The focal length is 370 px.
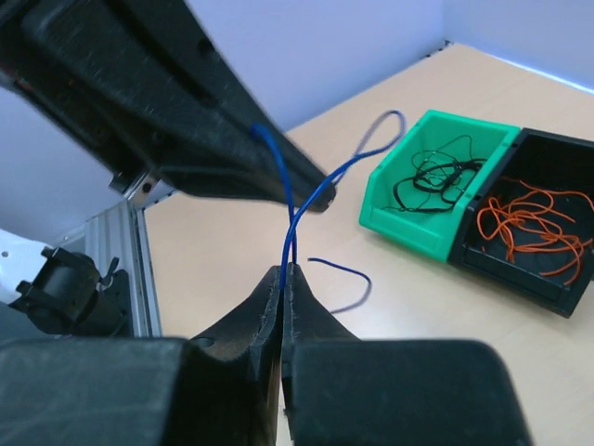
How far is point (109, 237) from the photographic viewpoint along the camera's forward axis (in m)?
0.67

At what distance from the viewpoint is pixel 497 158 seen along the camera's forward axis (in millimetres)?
406

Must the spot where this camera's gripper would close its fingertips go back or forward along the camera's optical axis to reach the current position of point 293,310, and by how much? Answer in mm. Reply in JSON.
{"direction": "back", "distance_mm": 54}

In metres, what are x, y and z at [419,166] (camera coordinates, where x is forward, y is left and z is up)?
(0.502, -0.166, 0.081)

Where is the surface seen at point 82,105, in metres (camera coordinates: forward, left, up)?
(0.140, 0.083, 0.046)

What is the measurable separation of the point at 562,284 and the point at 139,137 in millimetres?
370

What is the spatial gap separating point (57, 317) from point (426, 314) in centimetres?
42.1

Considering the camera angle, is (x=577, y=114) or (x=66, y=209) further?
(x=66, y=209)

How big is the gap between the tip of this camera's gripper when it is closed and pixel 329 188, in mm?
45

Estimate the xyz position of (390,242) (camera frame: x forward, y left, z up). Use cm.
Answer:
(47.5, -11.8, -2.1)

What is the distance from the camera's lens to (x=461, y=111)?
0.59 meters

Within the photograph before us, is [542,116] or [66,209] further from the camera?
[66,209]

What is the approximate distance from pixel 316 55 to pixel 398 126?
0.22 meters

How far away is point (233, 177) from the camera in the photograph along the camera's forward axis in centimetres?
17.8

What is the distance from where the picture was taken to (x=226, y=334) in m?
0.08

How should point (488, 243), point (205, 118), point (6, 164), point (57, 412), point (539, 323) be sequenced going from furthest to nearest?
point (6, 164), point (488, 243), point (539, 323), point (205, 118), point (57, 412)

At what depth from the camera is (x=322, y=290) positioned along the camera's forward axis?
0.46m

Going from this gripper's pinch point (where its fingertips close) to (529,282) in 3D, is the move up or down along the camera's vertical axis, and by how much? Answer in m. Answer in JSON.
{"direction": "down", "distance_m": 0.035}

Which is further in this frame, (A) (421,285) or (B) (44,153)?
(B) (44,153)

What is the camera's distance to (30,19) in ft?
0.36

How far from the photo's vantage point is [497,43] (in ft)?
2.15

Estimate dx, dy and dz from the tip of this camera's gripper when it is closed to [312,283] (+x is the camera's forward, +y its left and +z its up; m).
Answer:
(0.321, -0.022, -0.055)

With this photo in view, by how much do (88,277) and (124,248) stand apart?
188 millimetres

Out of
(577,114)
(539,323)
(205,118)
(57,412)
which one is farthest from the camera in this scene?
(577,114)

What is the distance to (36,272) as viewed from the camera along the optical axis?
405 millimetres

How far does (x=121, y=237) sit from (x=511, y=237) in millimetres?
610

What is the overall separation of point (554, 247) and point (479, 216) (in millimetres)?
118
